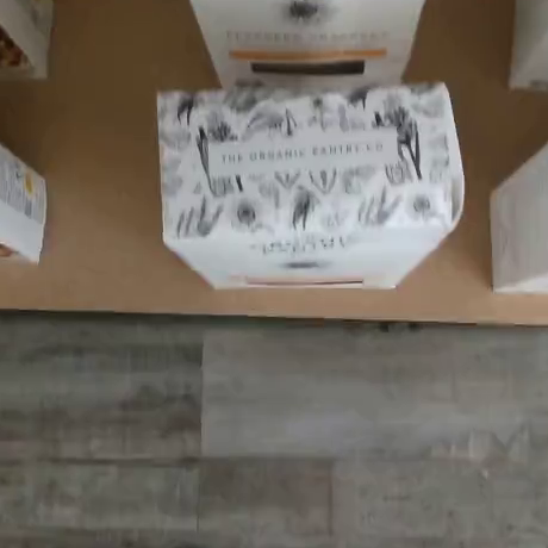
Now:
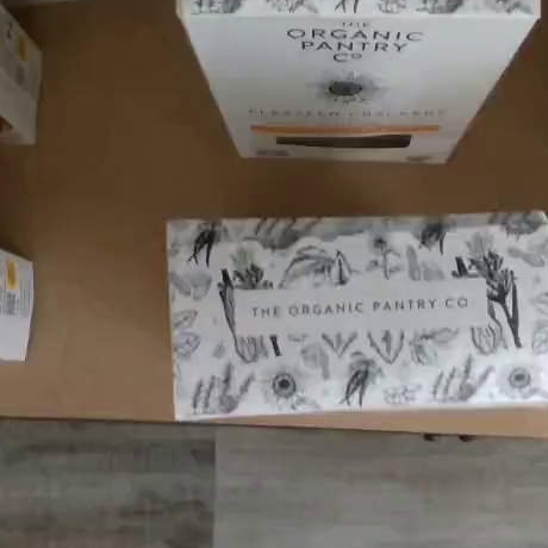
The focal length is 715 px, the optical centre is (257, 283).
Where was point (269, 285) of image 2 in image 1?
[235, 138]
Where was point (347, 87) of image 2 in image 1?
[304, 8]
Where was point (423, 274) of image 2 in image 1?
[350, 126]
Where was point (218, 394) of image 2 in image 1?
[196, 222]
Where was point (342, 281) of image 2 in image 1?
[289, 133]
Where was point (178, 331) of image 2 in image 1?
[165, 175]
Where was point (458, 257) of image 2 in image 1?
[376, 112]
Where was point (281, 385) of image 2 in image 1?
[244, 214]
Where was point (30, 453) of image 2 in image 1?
[42, 355]
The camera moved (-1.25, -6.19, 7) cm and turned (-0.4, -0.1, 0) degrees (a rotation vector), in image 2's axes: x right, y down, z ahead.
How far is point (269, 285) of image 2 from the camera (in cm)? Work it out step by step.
Same point in image 1: (235, 138)
Lens distortion: small
Without the rotation = (235, 138) rotated by (0.4, 0.1, 0) degrees = (236, 133)
Shift in y = 133 - 285 = -152 px
Pixels from centre = 133 - 283 = -150 px
Depth = (focal length × move down - pixels from centre × move ahead) / shift = (715 × (-6.19) - (-150) × 7) / (-152) = (-4425.85 - (-1050)) / (-152) = -3375.85 / (-152) = 22.2 cm
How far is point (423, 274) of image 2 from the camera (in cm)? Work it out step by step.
Same point in image 1: (350, 126)
Lens distortion: small
Without the rotation = (350, 126) rotated by (0.4, 0.1, 0) degrees = (351, 121)
Shift in y = 121 - 274 = -153 px
Pixels from centre = 121 - 283 = -162 px
Depth = (focal length × move down - pixels from centre × move ahead) / shift = (715 × (-6.19) - (-162) × 7) / (-153) = (-4425.85 - (-1134)) / (-153) = -3291.85 / (-153) = 21.5 cm
